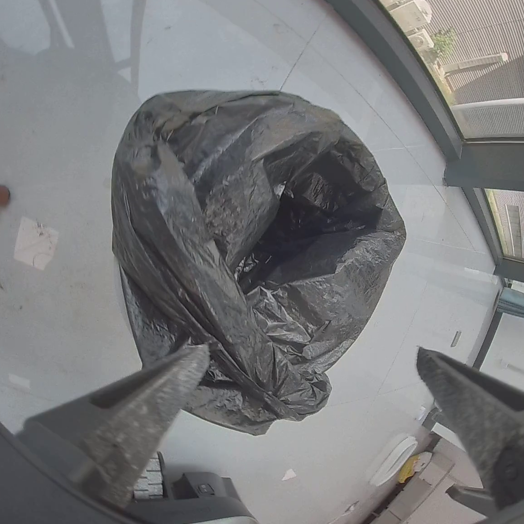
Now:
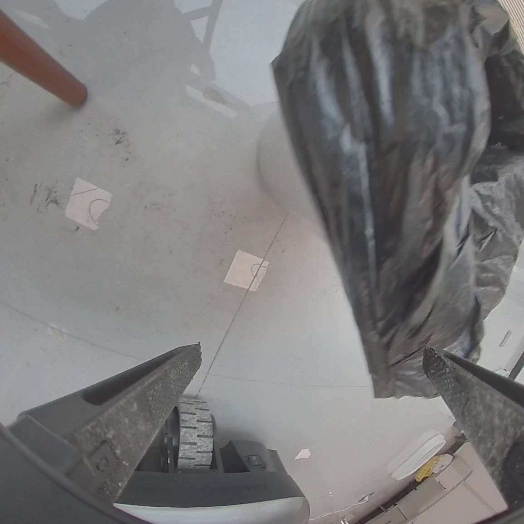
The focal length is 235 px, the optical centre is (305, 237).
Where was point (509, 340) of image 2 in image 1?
[461, 338]
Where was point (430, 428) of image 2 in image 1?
[398, 432]
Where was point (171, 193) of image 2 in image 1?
[90, 273]
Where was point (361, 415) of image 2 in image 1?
[313, 434]
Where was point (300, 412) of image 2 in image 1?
[248, 441]
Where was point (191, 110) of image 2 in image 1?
[96, 200]
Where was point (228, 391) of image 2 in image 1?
[174, 429]
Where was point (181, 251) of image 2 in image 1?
[107, 319]
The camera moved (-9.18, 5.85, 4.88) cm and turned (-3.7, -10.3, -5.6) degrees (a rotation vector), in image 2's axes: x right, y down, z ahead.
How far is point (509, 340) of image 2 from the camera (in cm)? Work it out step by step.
In image 1: (461, 338)
Lens distortion: too large to triangulate
Depth by eye ≈ 119.7 cm
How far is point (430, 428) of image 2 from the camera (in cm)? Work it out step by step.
In image 1: (398, 432)
Lens distortion: too large to triangulate
Depth by eye ≈ 105.4 cm
